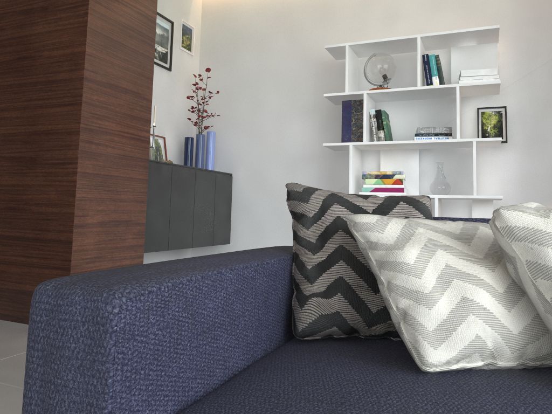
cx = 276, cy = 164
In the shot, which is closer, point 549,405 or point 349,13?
point 549,405

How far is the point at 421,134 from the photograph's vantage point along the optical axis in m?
3.18

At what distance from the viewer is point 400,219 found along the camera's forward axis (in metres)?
1.12

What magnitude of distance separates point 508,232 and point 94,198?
2.11 meters

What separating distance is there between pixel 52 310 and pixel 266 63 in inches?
137

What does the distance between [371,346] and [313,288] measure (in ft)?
0.60

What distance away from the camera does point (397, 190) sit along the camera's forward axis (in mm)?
3186

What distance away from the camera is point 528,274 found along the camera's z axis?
92cm

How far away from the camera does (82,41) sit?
2.49 m

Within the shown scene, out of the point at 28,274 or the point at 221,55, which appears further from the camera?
the point at 221,55

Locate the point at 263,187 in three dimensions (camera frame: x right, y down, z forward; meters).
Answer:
(-0.10, 0.19, 3.88)

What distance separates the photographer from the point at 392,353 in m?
1.00

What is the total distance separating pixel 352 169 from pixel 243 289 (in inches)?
94.9

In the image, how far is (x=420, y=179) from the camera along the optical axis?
339 centimetres

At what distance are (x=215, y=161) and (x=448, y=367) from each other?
3.36 metres

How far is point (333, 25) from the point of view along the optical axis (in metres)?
3.78

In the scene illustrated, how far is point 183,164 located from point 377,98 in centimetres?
168

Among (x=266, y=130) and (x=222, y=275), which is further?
(x=266, y=130)

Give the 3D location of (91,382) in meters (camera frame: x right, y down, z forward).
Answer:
(-0.25, 0.29, 0.64)

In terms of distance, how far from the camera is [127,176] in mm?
2746

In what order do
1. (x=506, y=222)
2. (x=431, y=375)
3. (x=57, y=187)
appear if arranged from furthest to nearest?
(x=57, y=187), (x=506, y=222), (x=431, y=375)

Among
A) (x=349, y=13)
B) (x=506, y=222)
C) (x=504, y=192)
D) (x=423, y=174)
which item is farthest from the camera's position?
(x=349, y=13)

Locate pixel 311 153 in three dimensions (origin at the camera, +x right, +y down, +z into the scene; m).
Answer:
(0.28, -0.08, 3.74)
